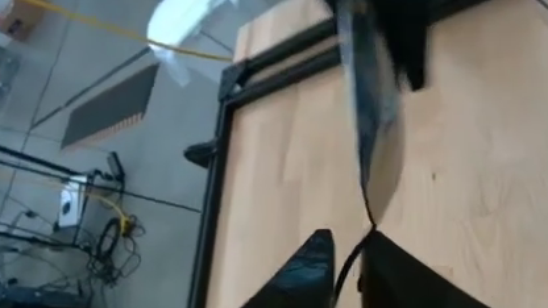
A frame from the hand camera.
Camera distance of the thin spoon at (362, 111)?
The depth at the thin spoon at (362, 111) is 0.09 meters.

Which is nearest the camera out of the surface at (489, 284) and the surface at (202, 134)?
Of the surface at (489, 284) and the surface at (202, 134), the shallower in depth is the surface at (489, 284).

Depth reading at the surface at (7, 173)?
The depth of the surface at (7, 173) is 4.01 meters.

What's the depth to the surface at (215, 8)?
The distance from the camera to the surface at (215, 8) is 1.60 meters.

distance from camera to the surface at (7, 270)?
The z-distance from the camera to the surface at (7, 270) is 3.38 meters.

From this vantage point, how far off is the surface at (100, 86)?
The camera sees the surface at (100, 86) at a depth of 3.83 meters.

